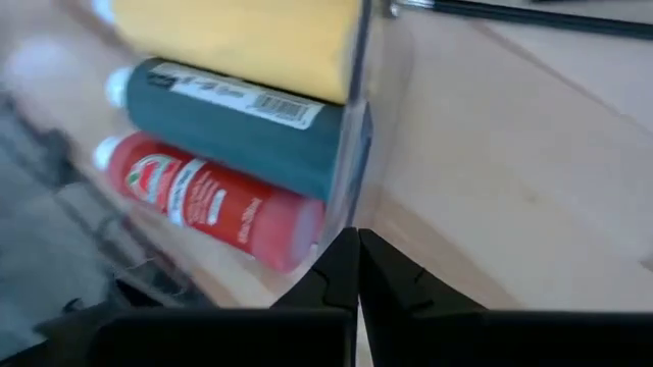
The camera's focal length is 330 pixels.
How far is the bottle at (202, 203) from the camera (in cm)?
19.4
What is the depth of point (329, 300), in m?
0.061
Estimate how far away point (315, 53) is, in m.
0.150
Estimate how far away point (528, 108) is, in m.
0.152
